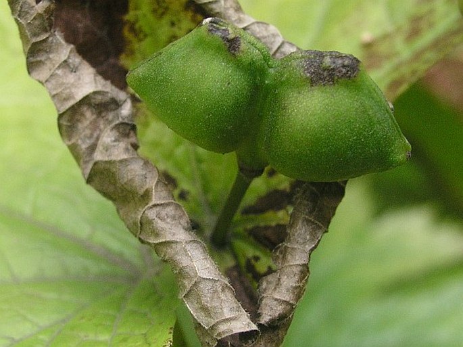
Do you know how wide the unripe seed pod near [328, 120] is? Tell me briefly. Around 1.4 cm across.
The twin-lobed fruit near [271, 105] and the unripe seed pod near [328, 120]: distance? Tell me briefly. That's roughly 0.7 cm.
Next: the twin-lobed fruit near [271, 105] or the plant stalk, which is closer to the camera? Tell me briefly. The twin-lobed fruit.
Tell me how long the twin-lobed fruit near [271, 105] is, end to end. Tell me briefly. About 3.0 cm.
